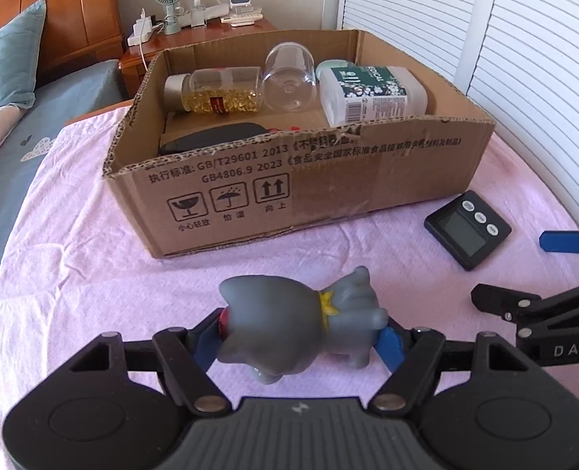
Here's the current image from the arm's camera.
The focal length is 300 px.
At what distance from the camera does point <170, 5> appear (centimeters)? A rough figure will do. 73
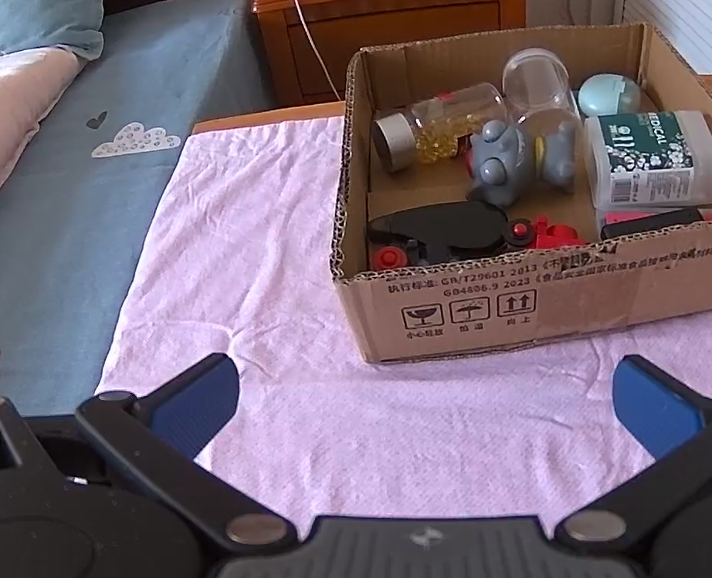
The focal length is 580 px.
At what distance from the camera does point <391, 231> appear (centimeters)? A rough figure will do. 35
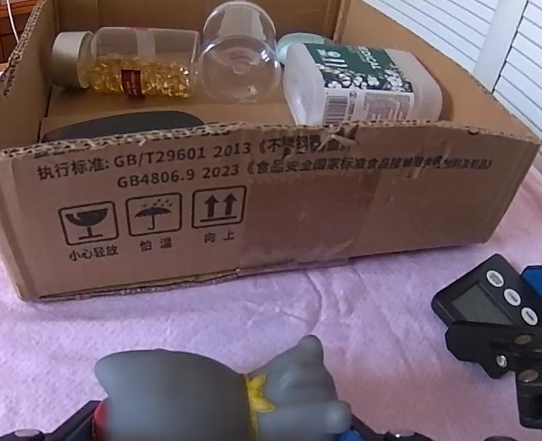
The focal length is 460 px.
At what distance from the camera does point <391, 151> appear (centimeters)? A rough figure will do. 18
